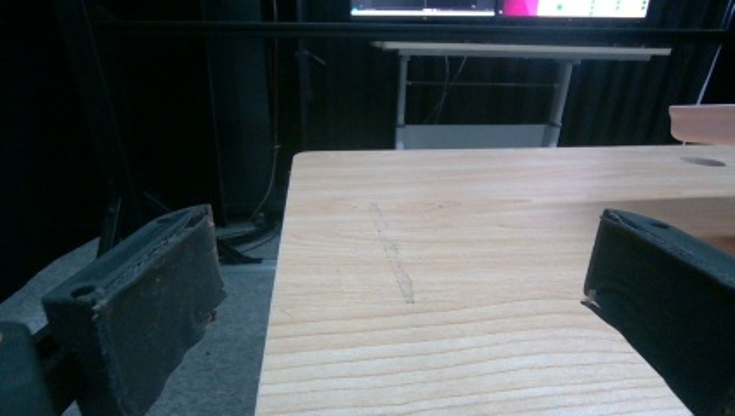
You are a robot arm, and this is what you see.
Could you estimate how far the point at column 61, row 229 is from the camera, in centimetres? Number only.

114

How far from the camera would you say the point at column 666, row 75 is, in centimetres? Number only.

153

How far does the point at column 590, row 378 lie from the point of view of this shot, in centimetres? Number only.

19

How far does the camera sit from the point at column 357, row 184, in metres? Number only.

0.41

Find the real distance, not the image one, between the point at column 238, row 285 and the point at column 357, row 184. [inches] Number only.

36

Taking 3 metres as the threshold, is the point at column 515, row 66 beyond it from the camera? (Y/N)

N

